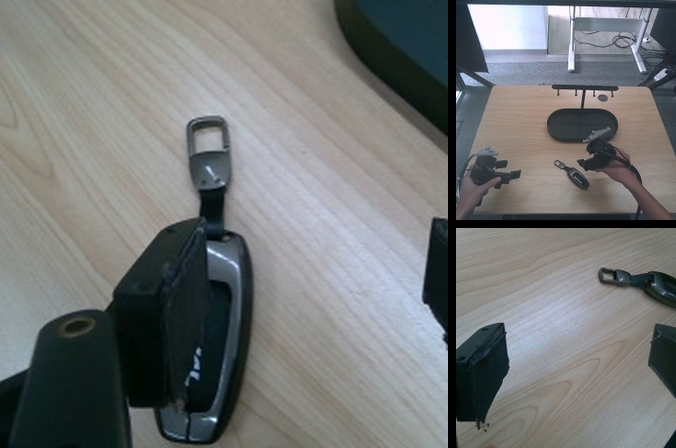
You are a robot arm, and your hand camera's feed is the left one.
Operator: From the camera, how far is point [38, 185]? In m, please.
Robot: 0.23 m
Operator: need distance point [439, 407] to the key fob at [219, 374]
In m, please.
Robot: 0.10 m
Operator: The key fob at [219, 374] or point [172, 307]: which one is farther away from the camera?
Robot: the key fob at [219, 374]
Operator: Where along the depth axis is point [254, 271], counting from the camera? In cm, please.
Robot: 19 cm
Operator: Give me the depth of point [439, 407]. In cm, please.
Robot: 16 cm
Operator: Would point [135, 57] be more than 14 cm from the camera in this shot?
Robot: yes
